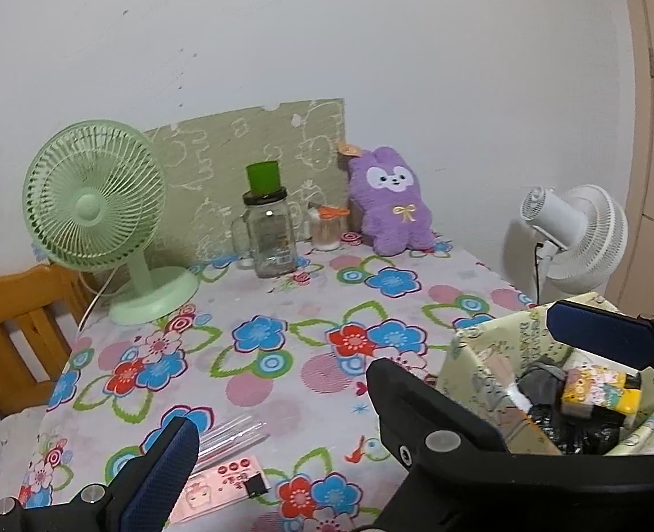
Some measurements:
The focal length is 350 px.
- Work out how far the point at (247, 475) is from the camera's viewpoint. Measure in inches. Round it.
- 10 in
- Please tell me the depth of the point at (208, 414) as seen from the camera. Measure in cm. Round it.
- 32 cm
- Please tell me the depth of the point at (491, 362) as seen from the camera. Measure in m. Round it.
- 0.25 m
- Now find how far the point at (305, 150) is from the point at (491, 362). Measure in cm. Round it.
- 53 cm
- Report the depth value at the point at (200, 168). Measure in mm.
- 616 mm
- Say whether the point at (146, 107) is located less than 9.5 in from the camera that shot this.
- no
